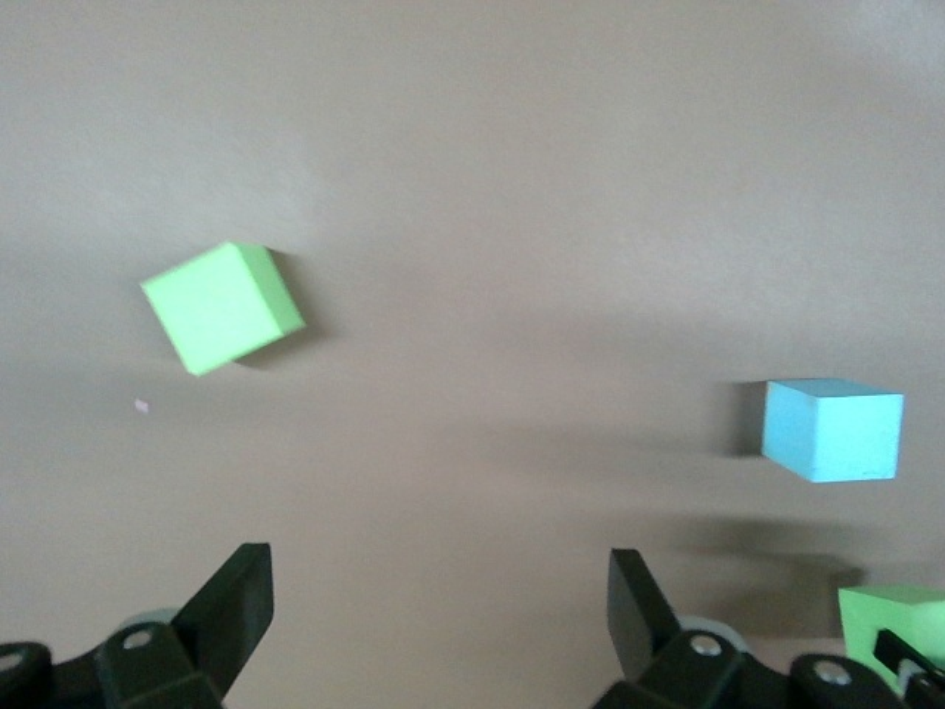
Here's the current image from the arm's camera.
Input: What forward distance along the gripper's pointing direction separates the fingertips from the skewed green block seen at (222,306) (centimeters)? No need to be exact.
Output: 19cm in the pointing direction.
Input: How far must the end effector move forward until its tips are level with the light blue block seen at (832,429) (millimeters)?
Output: Estimated 214mm.
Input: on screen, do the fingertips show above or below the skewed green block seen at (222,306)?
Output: In the 2D image, the fingertips are below the skewed green block seen at (222,306).
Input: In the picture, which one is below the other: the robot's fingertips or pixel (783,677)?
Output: In the picture, pixel (783,677) is below the robot's fingertips.
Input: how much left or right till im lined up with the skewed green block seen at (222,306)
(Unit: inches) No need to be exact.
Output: 6in left, roughly.
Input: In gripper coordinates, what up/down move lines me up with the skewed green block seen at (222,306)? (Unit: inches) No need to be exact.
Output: Move the gripper 3in up.
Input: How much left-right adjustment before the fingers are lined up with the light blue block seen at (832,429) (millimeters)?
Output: 246mm right, more or less.
